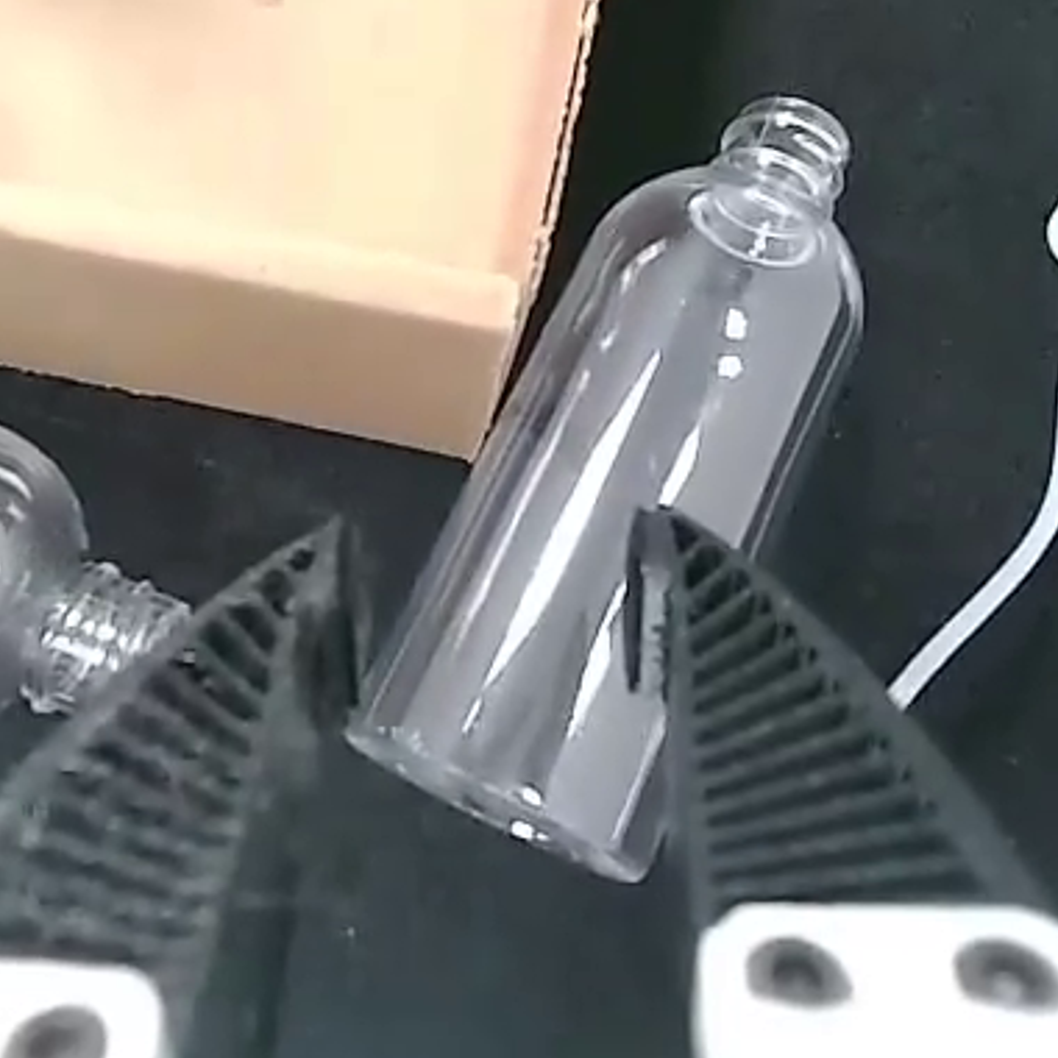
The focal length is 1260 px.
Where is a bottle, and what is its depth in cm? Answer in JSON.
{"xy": [694, 346], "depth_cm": 16.6}
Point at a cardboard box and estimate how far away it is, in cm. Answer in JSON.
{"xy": [207, 121], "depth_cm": 21.0}
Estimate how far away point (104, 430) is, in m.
0.19
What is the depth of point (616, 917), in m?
0.17
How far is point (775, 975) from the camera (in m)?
0.08
